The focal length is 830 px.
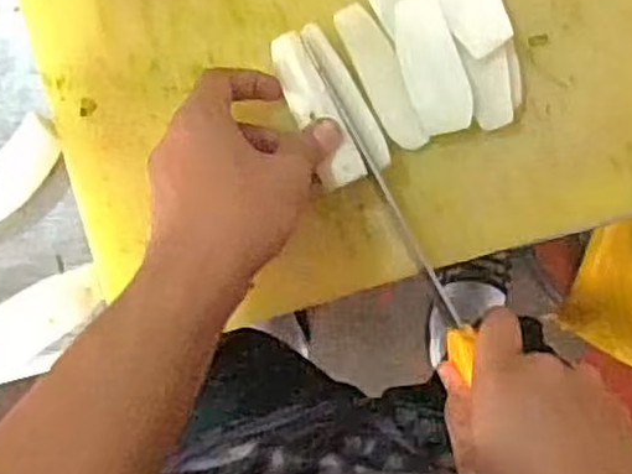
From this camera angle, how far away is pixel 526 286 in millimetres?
1251

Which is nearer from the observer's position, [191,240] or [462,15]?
[191,240]

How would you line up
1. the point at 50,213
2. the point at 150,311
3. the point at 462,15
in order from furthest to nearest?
1. the point at 50,213
2. the point at 462,15
3. the point at 150,311

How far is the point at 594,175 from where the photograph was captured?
19.90 inches

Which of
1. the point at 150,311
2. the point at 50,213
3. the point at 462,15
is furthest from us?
the point at 50,213

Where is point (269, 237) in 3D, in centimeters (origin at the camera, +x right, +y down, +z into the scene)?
(-2.2, -0.1, 40.9)

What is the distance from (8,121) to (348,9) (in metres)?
0.23

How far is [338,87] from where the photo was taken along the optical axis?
1.570ft

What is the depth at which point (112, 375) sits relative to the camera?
0.36 metres

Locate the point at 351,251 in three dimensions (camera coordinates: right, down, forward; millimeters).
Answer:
(22, 8, 515)

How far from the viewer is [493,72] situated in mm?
489

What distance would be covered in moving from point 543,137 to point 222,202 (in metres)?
0.22

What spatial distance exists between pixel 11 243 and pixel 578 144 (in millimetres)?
366

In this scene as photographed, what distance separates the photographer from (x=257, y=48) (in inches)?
20.07

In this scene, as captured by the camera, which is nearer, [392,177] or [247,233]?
[247,233]

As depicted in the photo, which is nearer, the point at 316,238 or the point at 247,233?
the point at 247,233

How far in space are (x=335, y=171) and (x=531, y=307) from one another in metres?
0.86

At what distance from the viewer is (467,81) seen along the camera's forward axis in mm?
490

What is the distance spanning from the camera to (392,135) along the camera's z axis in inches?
19.80

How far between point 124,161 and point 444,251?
0.20 metres

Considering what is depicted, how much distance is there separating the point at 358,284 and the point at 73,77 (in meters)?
0.21

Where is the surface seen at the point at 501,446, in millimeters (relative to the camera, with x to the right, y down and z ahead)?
(94, 105, 433)

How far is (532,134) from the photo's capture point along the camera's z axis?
50.6 centimetres
